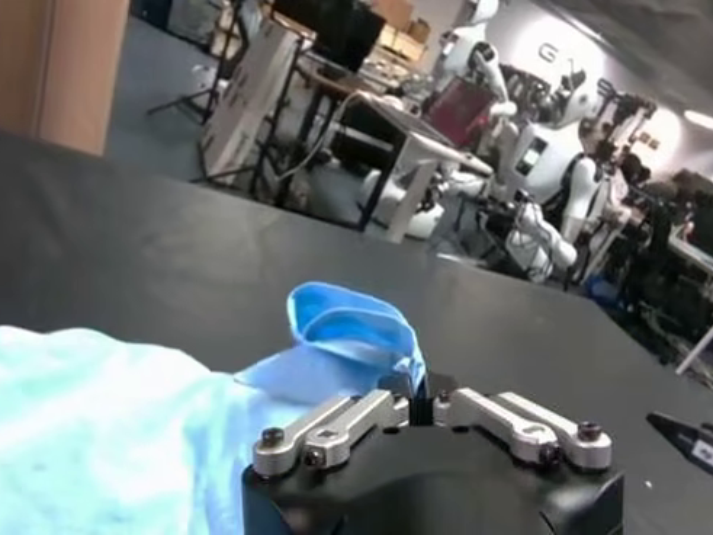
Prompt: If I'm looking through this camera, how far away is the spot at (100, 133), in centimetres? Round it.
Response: 138 cm

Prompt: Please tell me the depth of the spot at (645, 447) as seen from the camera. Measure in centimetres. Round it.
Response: 49 cm

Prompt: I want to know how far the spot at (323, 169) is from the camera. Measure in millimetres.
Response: 3668 mm

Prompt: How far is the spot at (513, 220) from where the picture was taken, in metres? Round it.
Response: 1.62 m

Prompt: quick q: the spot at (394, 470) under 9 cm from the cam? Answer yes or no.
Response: no

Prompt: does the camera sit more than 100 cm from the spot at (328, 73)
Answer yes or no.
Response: yes

